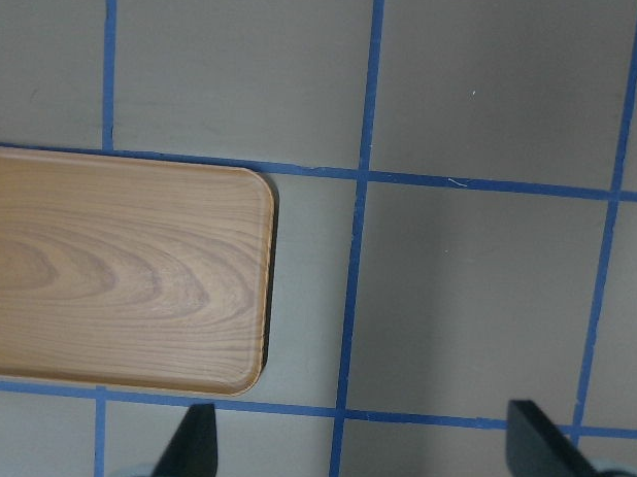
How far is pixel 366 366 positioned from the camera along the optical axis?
483 mm

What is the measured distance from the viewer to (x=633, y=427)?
489mm

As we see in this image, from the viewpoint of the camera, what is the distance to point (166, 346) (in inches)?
18.90

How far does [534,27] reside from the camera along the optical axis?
1.453 ft

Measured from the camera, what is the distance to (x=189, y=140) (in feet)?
1.502

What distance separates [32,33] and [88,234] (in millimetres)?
193

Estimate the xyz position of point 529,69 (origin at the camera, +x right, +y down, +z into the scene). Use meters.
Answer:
(0.197, -0.158, 0.447)

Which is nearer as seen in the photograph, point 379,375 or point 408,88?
point 408,88

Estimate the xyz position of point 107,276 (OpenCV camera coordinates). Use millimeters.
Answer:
(-208, 38, 472)

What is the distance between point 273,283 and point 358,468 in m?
0.214

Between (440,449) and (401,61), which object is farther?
(440,449)

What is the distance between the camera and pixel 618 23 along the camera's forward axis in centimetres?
44.2

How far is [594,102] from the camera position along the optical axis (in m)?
0.450

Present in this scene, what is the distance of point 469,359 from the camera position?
48.1cm

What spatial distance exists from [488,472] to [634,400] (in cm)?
16.7

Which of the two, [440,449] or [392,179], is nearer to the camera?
[392,179]

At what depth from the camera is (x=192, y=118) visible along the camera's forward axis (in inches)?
17.94

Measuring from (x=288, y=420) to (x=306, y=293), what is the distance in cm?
13.6

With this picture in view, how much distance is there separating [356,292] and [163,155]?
0.229 meters

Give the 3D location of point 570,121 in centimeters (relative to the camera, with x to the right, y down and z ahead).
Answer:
(23.9, -11.2, 45.3)

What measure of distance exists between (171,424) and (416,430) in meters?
0.253
